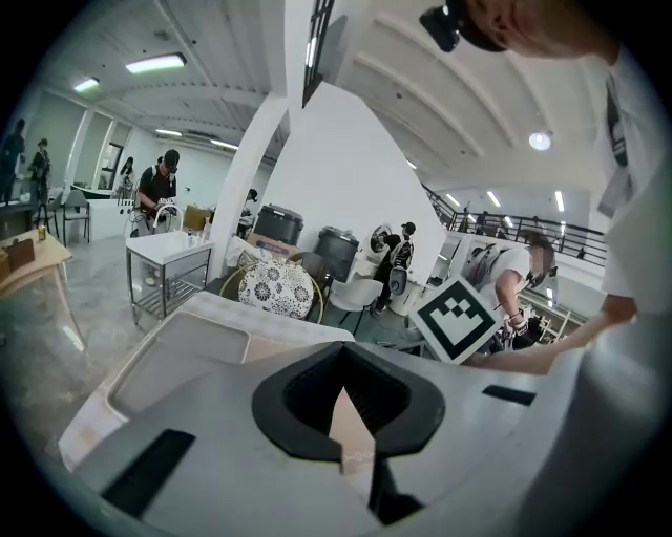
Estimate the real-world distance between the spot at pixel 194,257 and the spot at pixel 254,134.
approx 4.6 feet
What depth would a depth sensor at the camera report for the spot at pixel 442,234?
The depth is 10.4 feet.
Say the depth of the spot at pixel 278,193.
Approximately 7.4 feet.
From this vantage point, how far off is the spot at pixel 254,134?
4.2 feet or so.
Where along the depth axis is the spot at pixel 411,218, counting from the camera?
9.4 feet or so.
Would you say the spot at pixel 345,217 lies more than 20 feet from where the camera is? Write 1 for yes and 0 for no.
0
